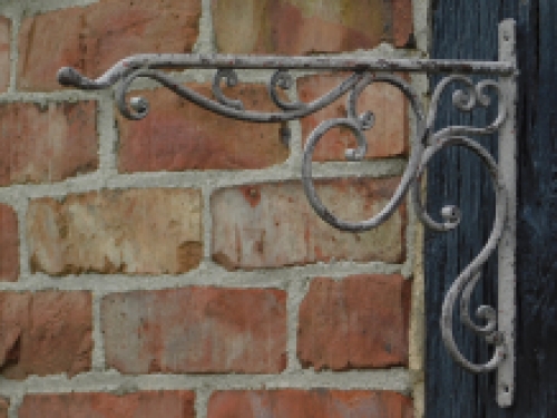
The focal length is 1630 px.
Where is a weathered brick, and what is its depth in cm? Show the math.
Position in the image: (300, 227)
Edge pixels: (213, 227), (404, 219)
Size in pixels = √((404 - 213)² + (227 - 219)²) = 191 px
Actual size ≈ 24.0 cm
Depth = focal length × actual size / size in pixels = 1630 × 24.0 / 191 = 204.8 cm
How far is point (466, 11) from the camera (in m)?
1.958
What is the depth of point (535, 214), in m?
1.904
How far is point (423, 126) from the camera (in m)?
1.775
